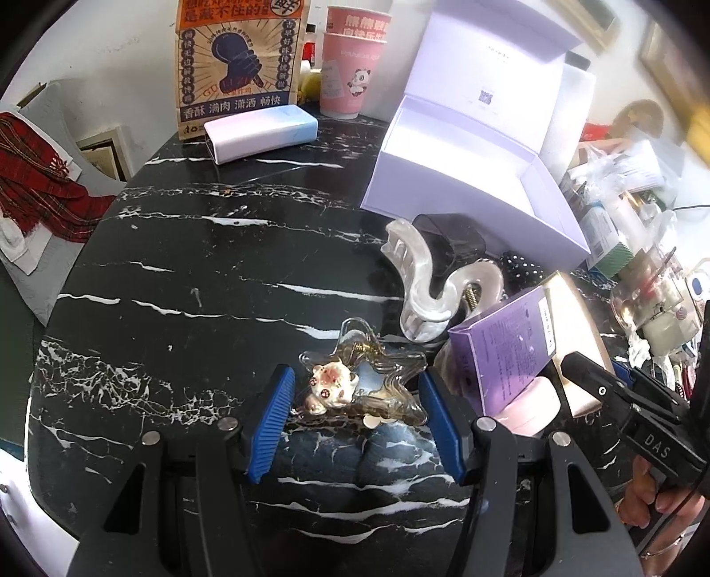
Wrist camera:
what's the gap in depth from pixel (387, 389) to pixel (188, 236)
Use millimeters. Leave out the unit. 75
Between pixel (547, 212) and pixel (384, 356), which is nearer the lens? pixel (384, 356)
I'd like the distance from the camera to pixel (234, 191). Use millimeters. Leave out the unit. 213
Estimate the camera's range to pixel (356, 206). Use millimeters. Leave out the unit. 228
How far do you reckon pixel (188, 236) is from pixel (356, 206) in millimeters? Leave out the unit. 143
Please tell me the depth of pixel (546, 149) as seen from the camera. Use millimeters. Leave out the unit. 295
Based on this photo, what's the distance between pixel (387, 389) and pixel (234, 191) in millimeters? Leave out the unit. 209
